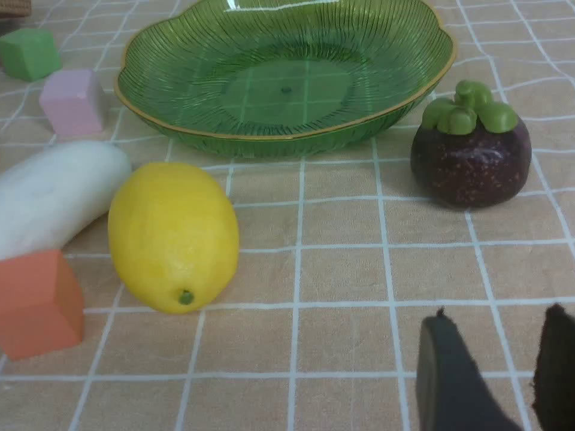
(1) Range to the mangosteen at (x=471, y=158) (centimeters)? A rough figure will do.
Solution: about 28 centimeters
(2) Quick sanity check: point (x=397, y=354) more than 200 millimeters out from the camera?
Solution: yep
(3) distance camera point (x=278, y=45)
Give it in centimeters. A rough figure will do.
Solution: about 49 centimeters
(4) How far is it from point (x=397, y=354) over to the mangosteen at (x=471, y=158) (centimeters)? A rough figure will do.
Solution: about 11 centimeters
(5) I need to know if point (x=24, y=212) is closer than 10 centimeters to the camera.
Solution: nope
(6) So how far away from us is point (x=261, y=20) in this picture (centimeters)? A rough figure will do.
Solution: about 49 centimeters
